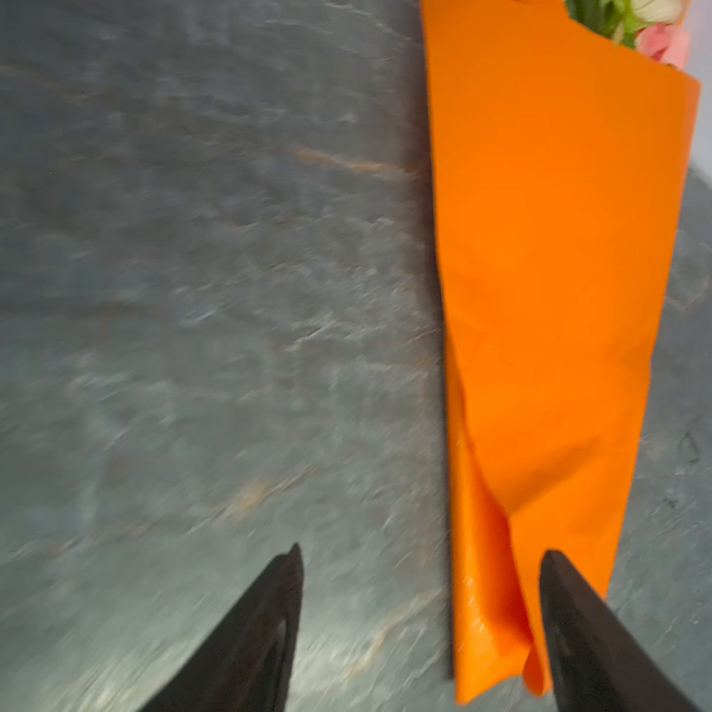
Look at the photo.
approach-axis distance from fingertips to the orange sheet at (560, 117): 24 cm.
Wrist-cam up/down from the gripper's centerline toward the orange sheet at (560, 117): Up.
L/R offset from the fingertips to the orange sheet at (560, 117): Right 10 cm.
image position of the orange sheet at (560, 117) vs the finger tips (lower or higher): Higher.
